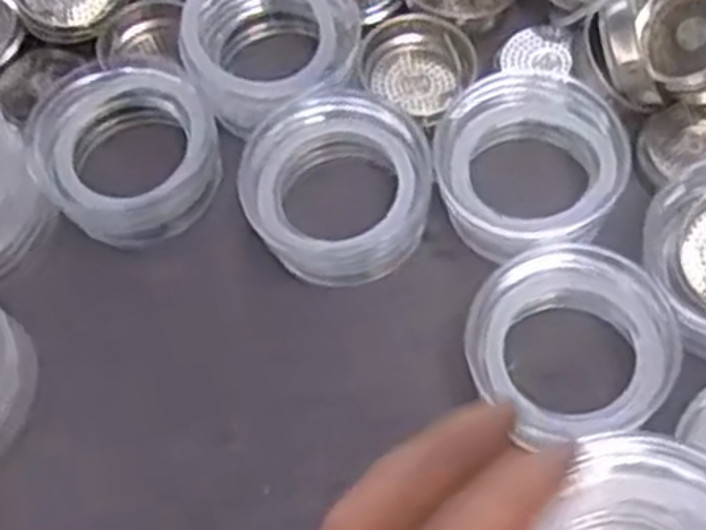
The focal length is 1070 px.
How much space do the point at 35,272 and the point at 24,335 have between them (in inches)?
0.96

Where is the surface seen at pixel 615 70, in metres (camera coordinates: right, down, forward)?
(0.096, -0.071, 0.389)

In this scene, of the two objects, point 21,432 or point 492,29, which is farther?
point 492,29

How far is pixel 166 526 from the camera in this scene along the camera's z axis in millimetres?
364

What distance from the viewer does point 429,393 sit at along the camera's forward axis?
37.8 cm

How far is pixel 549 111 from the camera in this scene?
0.396m

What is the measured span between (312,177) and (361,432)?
0.102 meters

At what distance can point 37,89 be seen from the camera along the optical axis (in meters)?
0.438

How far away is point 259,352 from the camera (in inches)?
15.32

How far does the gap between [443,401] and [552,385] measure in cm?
3.9

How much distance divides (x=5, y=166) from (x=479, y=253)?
0.578 feet

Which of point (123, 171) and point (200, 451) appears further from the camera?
point (123, 171)

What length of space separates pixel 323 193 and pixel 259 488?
0.374 feet

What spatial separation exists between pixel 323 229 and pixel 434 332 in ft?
0.186

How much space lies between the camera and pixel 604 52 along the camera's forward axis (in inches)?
15.44

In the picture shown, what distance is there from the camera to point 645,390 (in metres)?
0.345

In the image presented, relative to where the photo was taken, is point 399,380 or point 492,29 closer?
point 399,380

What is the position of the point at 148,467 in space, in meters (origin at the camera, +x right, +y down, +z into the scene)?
(-0.070, 0.070, 0.374)

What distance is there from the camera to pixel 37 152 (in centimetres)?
40.5

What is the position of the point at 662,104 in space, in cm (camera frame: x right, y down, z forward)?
(11.7, -6.0, 39.9)

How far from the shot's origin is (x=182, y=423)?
1.245ft
